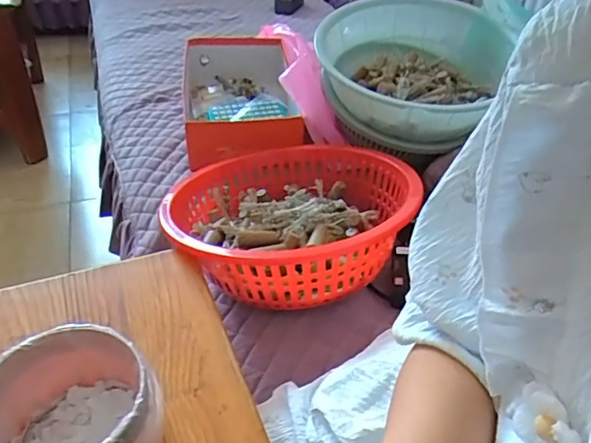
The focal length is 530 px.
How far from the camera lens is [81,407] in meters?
0.420

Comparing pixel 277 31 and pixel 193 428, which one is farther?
pixel 277 31

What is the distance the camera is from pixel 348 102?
750 millimetres

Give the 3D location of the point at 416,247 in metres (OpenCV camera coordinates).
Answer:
(0.078, 0.017, 0.342)

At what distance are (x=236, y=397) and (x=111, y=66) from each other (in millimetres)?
1045

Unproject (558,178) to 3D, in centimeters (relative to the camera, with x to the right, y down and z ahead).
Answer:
(11.3, -1.9, 22.7)

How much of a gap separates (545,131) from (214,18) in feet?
4.250

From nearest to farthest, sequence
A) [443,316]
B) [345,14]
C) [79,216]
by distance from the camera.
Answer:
[443,316] < [345,14] < [79,216]

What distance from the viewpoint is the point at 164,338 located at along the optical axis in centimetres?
49.2

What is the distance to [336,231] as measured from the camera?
0.689 metres

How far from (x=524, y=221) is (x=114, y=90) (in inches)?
42.28

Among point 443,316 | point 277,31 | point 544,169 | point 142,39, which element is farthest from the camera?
point 142,39

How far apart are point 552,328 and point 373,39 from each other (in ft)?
2.499

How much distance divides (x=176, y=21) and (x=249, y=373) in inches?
42.33

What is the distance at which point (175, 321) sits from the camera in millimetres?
512

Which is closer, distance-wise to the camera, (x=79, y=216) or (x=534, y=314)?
(x=534, y=314)

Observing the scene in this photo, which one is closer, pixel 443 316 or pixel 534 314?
pixel 534 314

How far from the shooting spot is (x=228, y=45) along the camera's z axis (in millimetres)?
1032

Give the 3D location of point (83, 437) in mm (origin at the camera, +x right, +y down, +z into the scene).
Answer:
(-163, 167, 405)

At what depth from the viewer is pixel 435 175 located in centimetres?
79.3

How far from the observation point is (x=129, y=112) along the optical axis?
3.429 feet

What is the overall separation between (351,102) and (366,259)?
0.257m

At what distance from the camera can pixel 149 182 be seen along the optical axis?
0.862m
